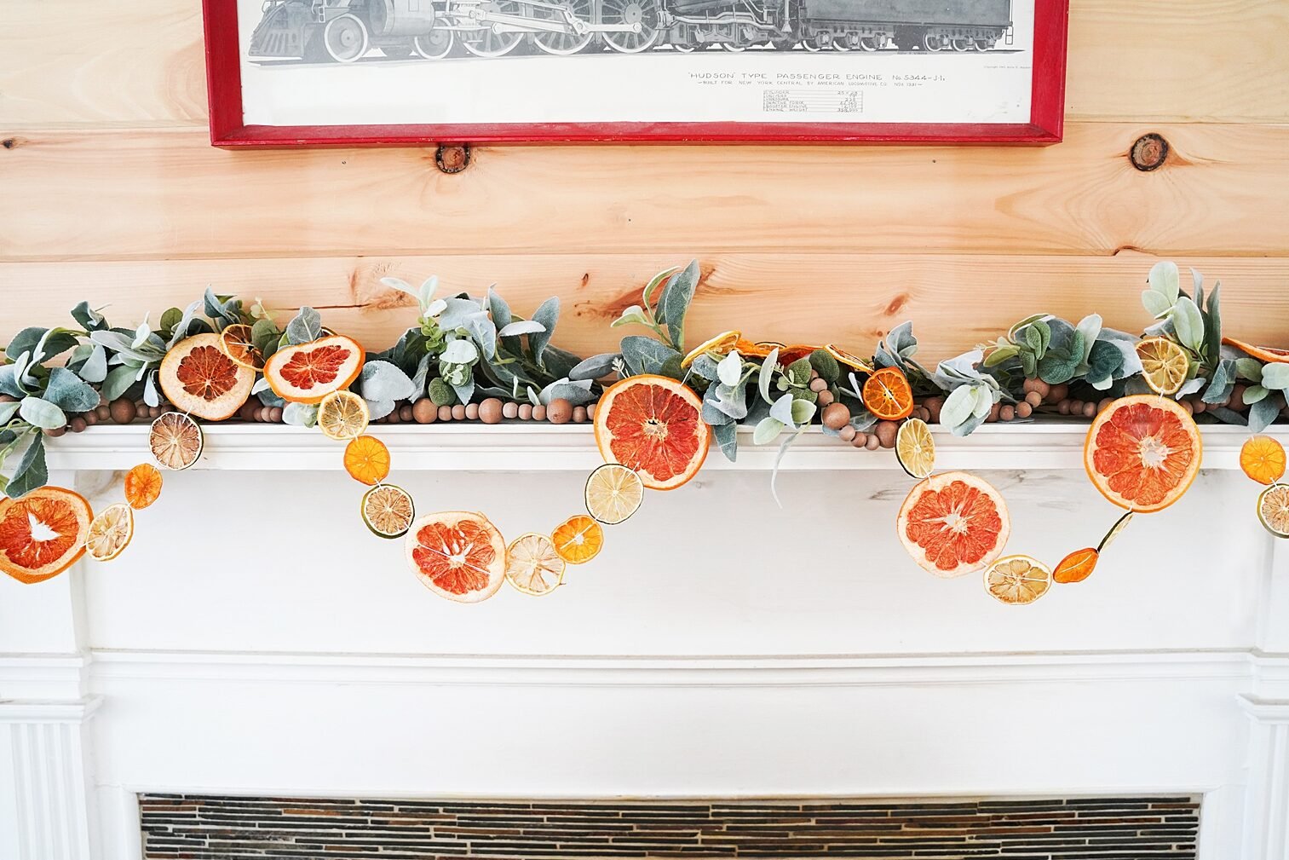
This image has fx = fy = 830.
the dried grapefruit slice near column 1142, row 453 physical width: 92 millimetres
